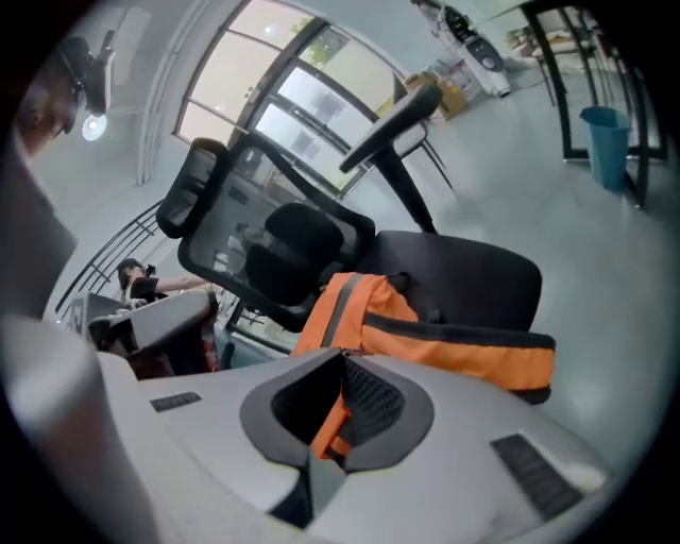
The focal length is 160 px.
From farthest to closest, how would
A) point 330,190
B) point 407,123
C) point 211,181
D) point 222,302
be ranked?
point 330,190
point 222,302
point 211,181
point 407,123

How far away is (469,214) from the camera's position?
2.570 ft

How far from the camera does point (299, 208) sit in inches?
18.39

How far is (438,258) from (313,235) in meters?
0.352

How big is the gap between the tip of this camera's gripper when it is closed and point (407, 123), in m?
0.226

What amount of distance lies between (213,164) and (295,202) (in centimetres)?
31.9

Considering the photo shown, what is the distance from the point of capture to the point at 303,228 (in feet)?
1.582

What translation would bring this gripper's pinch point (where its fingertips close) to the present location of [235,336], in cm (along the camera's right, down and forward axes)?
(-67.9, 38.8, 78.4)

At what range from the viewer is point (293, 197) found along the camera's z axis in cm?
47.1

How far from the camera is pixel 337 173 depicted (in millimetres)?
3021

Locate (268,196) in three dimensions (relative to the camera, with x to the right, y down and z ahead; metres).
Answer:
(-0.233, -0.232, 0.465)

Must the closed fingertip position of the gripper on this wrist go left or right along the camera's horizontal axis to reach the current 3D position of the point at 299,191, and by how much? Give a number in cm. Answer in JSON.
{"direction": "left", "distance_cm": 12.4}

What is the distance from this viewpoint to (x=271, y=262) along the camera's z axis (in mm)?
488

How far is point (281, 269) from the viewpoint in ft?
1.625

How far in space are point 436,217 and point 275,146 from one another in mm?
3295

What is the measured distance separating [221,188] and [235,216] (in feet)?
0.379

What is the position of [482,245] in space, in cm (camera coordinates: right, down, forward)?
(24.0, -3.8, 22.0)

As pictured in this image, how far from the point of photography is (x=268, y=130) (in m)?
2.419

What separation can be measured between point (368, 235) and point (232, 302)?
895 millimetres

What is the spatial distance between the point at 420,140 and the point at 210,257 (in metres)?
1.192

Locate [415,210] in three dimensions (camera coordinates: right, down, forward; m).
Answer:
(0.171, -0.131, 0.337)

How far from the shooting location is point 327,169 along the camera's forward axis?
296.9 centimetres

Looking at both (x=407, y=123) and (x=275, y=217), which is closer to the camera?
(x=407, y=123)

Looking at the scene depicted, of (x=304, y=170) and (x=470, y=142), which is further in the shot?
(x=304, y=170)

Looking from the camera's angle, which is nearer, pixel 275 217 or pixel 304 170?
pixel 275 217

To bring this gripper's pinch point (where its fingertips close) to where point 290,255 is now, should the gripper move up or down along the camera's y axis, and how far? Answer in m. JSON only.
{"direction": "up", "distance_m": 0.094}

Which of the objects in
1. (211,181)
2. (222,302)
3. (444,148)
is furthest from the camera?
(444,148)
